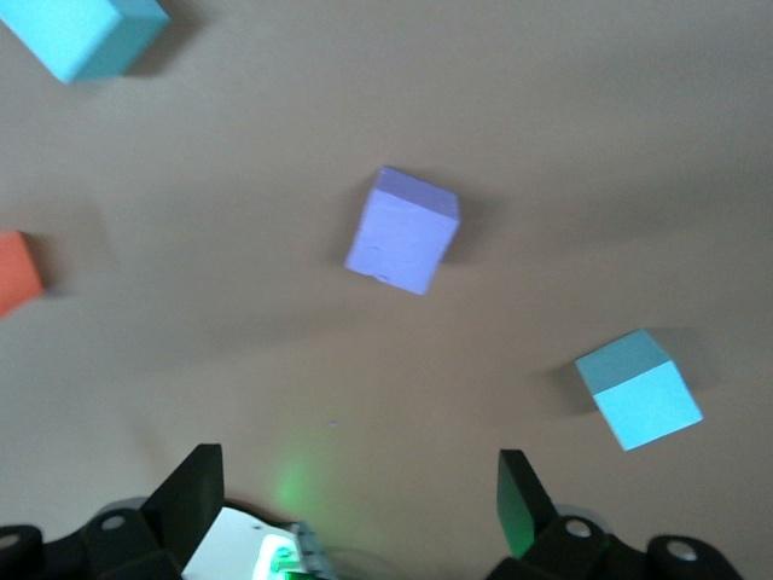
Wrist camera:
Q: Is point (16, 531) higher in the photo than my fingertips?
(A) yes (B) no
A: B
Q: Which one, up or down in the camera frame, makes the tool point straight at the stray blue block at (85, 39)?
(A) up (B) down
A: A
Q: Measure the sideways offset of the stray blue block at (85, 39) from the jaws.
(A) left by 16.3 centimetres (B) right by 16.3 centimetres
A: A
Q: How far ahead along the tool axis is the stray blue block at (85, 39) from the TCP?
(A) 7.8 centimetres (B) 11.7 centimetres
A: B
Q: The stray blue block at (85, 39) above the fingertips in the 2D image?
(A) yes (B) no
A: A
